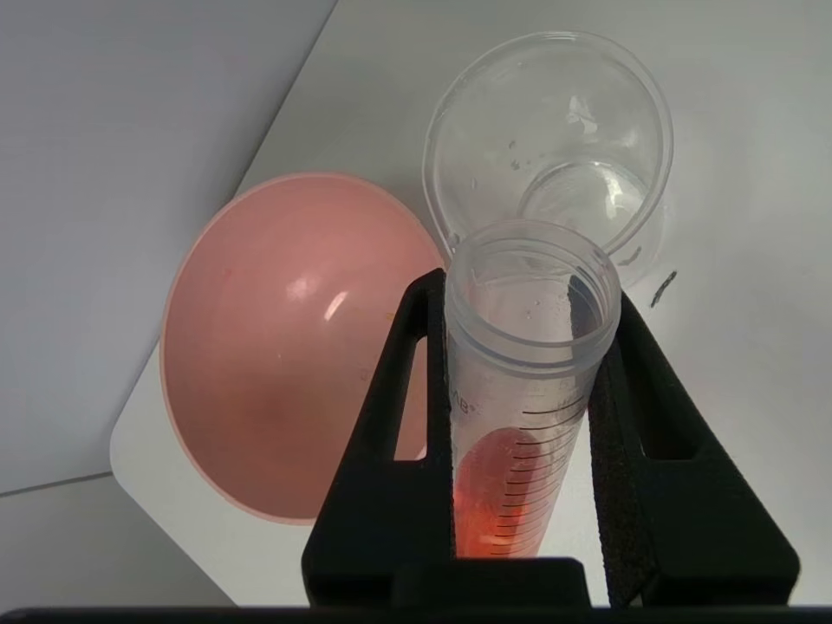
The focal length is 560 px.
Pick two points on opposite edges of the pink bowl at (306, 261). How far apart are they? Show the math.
True span ≈ 14.7 cm
Opposite edges: (205, 478), (354, 178)
Span in pixels = √((354 - 205)² + (478 - 178)²) = 335 px
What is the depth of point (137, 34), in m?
0.252
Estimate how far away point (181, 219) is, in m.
0.326
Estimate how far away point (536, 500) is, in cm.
13.1
